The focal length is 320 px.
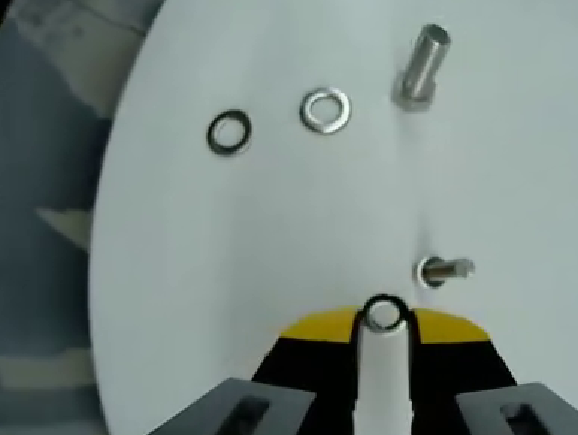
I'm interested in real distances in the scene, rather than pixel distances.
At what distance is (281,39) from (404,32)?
0.10 m

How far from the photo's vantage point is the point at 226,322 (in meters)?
0.19

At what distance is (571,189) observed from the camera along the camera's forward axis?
17.0cm

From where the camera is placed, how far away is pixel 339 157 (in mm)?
200

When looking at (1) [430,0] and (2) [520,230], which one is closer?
(2) [520,230]

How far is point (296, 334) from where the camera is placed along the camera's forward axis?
0.300 feet

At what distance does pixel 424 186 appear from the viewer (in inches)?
7.41

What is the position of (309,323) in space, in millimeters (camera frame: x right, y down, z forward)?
(5, 34, 97)

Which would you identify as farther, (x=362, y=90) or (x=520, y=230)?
(x=362, y=90)

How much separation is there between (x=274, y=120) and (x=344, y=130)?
0.161 feet

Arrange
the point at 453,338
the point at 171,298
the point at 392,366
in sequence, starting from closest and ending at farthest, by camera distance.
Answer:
the point at 453,338 → the point at 392,366 → the point at 171,298

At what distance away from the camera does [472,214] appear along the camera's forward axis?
7.08 inches

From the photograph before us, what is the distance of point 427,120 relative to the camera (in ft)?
0.65

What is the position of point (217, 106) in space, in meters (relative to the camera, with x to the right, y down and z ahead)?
(-0.056, -0.078, 0.220)

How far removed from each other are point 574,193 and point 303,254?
20.9 centimetres

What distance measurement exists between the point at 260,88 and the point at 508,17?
0.822 feet

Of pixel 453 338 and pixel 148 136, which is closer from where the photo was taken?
pixel 453 338

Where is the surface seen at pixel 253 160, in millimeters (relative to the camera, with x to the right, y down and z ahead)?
(-24, -36, 207)

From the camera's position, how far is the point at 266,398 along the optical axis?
6.2cm

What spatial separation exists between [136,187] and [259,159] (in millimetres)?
97

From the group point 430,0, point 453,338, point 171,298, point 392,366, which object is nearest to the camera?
point 453,338

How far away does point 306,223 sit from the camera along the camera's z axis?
194 mm

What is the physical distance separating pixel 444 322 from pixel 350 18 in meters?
0.24
